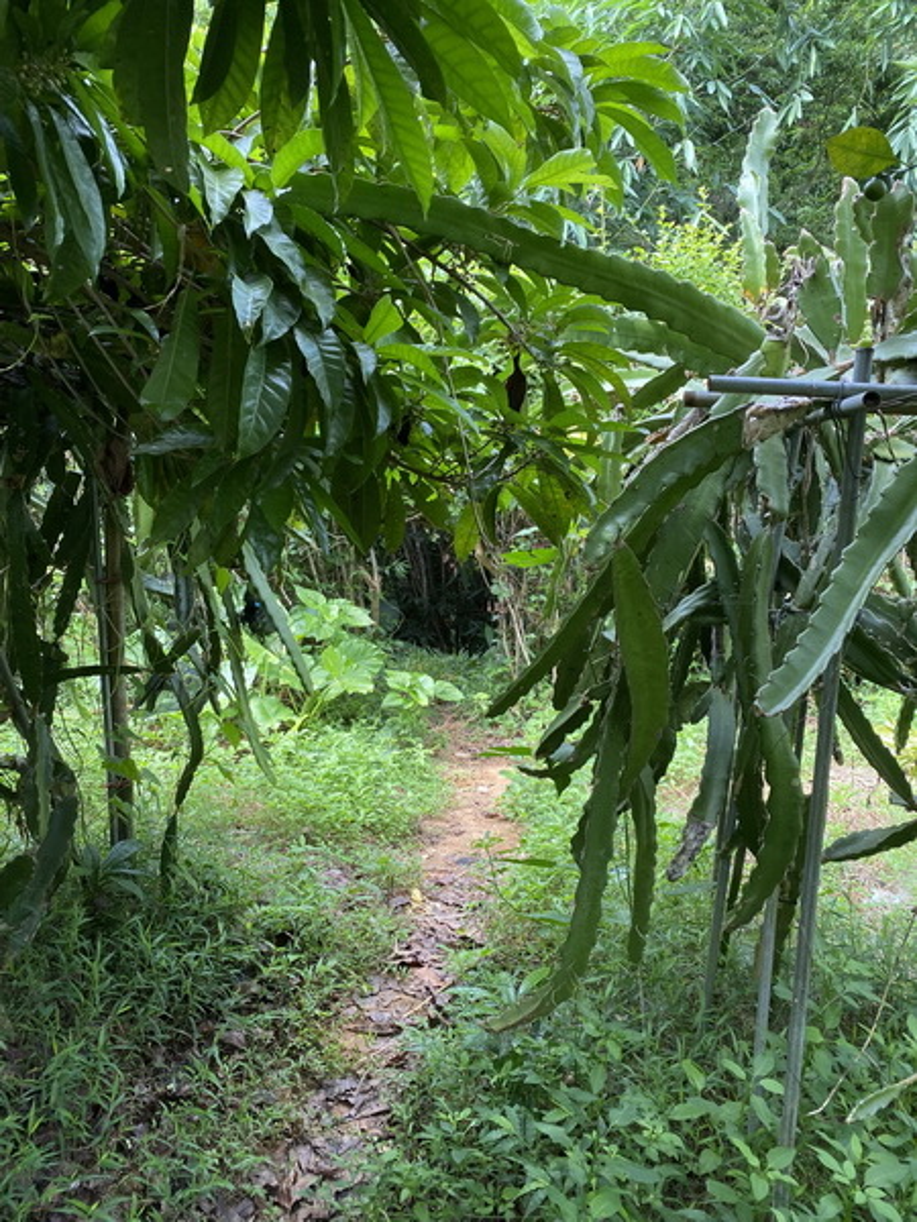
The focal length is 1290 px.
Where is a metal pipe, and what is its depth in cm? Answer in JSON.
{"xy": [818, 807], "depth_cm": 243.9}
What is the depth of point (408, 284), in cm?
271.0
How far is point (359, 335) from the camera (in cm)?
262.6
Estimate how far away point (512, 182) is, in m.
2.604
